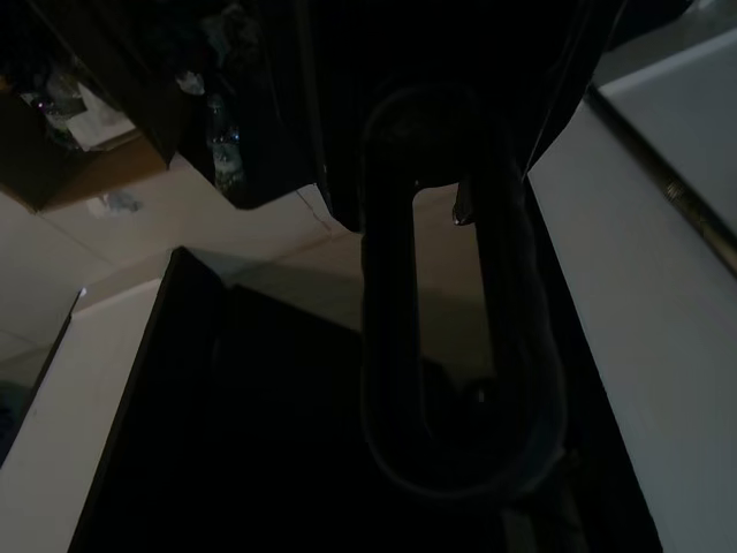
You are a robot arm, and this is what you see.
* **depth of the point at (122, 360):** 91.1 cm.
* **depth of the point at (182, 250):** 105.2 cm.
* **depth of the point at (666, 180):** 59.5 cm.
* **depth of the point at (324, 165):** 7.0 cm.
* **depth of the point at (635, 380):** 48.9 cm.
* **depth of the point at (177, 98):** 74.2 cm.
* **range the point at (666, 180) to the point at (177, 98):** 74.2 cm.
